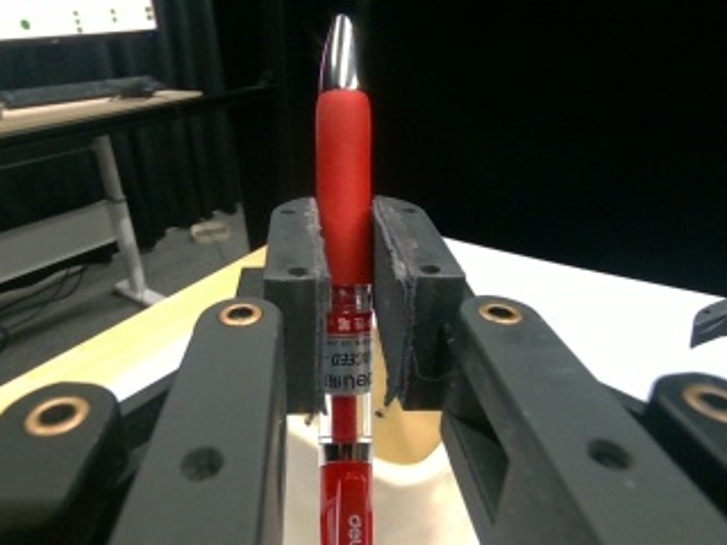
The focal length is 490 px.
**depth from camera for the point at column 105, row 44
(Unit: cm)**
~169.3 cm.

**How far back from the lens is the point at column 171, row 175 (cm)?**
~215.0 cm.

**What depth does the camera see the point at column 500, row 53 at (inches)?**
~41.4 in.

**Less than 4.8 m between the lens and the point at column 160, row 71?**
Yes.

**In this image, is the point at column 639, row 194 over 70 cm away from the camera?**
Yes.

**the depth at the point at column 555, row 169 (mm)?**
~1069 mm.

